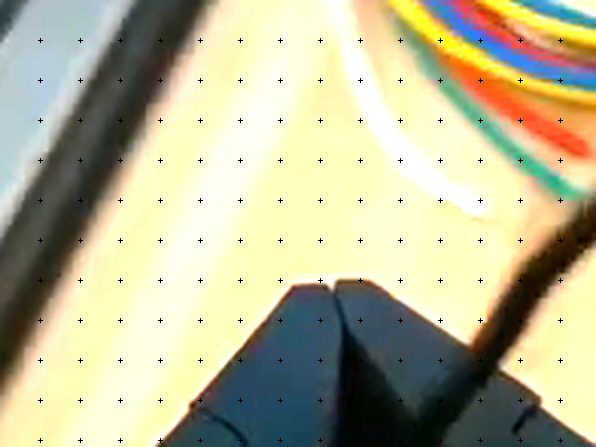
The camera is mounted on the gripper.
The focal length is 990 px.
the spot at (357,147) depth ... 31.3 centimeters
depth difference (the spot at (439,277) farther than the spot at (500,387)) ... 20.4 centimeters
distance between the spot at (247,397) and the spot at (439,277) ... 21.1 centimeters
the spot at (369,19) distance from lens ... 33.2 centimeters
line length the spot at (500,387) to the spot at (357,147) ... 23.6 centimeters
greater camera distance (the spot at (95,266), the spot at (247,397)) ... the spot at (95,266)
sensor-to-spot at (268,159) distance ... 32.3 centimeters
